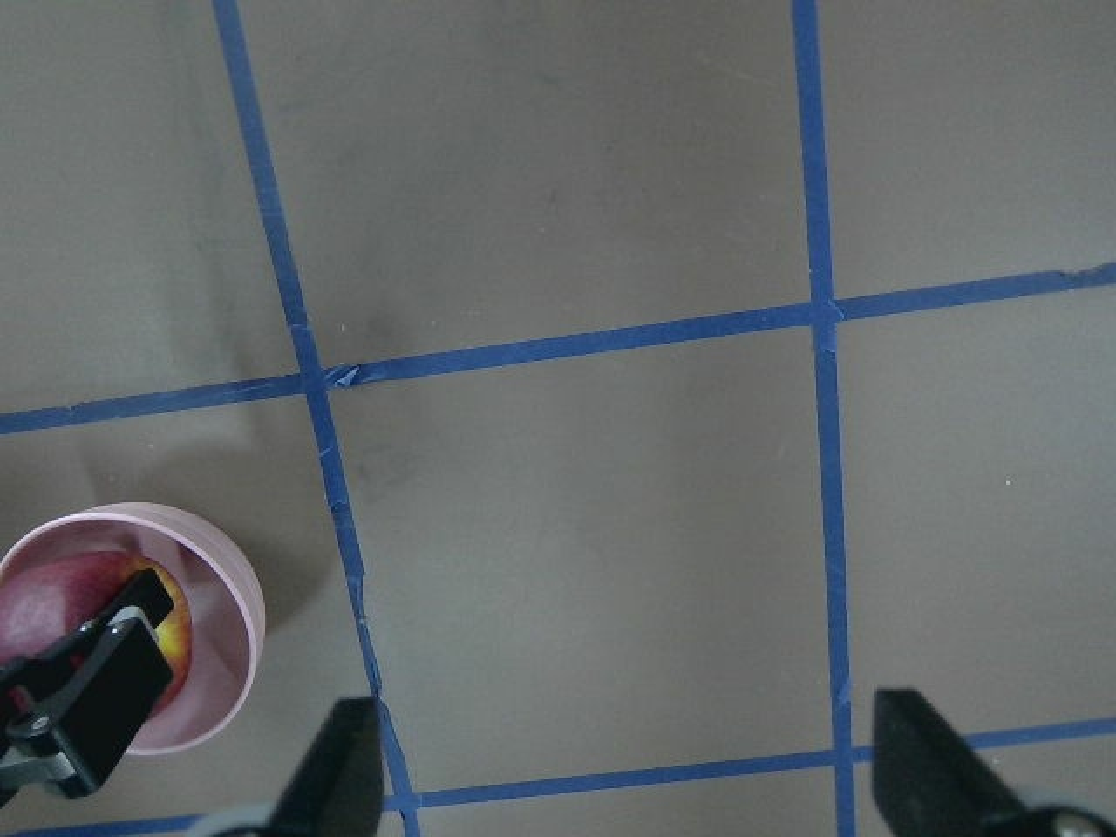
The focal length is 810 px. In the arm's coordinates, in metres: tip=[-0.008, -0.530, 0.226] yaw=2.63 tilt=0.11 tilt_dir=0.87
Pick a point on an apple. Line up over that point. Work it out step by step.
Apple: pixel (53, 597)
Where the gripper would land: (599, 441)
Offset right in the picture: about -0.228 m
Offset up in the picture: about -0.045 m
Picture right, in the arm's axes = (cos(yaw), sin(yaw)) = (cos(2.63), sin(2.63)) = (-0.872, 0.490)
Picture up, in the arm's axes = (-sin(yaw), cos(yaw)) = (-0.490, -0.872)
Move = offset right * picture right + offset up * picture up = -0.228 * (-0.872, 0.490) + (-0.045) * (-0.490, -0.872) = (0.221, -0.072) m
Goal = tip + move = (-0.008, -0.530) + (0.221, -0.072) = (0.213, -0.602) m
Distance to move = sqrt(0.221^2 + (-0.072)^2) = 0.232 m
Lined up before moving (within 0.02 m)? 0.232 >= 0.02, so no
